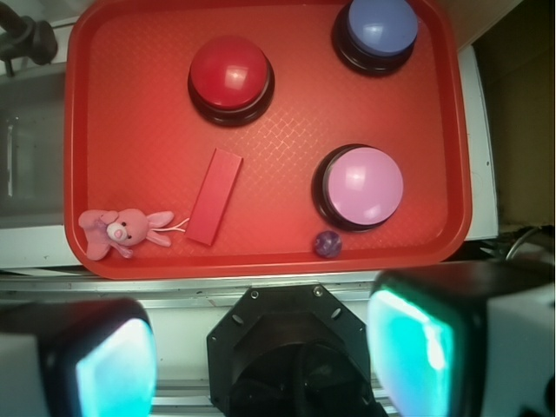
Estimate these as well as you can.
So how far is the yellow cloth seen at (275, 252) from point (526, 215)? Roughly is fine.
I can't answer that: there isn't a yellow cloth in the photo.
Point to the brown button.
I can't find the brown button in this picture.
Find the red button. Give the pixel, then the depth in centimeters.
(229, 73), 26 cm
